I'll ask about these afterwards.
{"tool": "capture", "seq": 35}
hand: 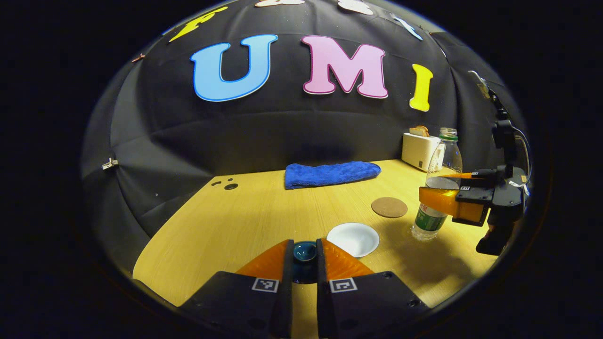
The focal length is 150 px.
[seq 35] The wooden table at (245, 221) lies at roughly 32 cm from the camera.
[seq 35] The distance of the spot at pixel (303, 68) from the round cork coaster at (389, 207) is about 56 cm.
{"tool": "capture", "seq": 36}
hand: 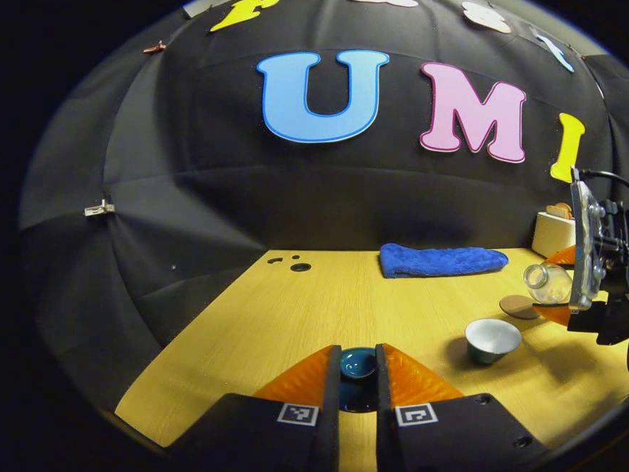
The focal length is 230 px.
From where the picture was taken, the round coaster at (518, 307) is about 29 cm away.
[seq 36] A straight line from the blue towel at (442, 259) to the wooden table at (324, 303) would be 36 cm long.
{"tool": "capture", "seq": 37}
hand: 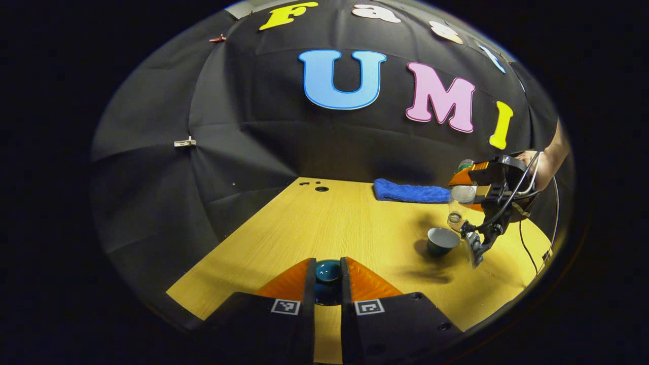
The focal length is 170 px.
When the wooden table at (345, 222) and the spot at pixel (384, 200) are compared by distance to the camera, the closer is the wooden table at (345, 222).
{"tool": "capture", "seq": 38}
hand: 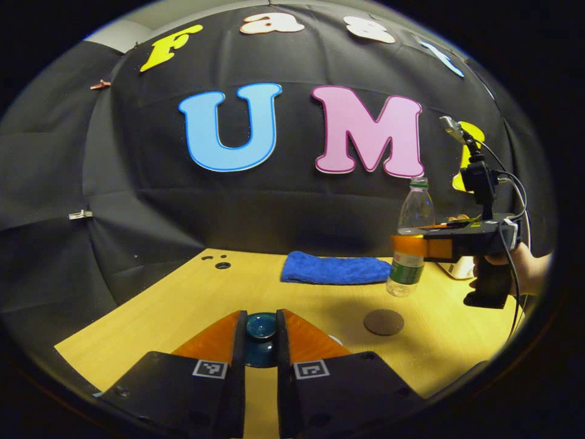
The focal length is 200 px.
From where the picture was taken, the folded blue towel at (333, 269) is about 57 cm away.
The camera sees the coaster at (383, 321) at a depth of 34 cm.
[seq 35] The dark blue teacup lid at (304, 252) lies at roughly 12 cm from the camera.
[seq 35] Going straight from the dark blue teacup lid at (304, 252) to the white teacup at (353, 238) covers 13 cm.
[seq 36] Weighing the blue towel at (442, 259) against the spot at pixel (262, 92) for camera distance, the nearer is the spot at pixel (262, 92).
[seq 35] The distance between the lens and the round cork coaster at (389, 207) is 32 cm.
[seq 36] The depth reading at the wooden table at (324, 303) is 41 cm.
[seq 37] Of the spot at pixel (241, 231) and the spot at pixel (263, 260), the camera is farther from the spot at pixel (241, 231).
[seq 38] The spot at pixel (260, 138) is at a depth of 51 cm.
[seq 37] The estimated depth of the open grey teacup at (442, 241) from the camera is 26 cm.
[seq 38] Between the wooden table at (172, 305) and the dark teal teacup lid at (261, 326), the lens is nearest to the dark teal teacup lid.
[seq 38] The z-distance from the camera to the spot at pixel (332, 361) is 7 cm.
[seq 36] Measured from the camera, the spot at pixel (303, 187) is 58 cm away.
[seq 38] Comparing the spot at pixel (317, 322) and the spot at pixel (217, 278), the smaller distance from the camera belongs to the spot at pixel (317, 322).
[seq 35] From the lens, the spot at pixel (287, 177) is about 53 cm away.
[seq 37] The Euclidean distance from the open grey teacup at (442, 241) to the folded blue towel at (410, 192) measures 35 cm.
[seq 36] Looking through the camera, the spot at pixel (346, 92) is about 45 cm away.
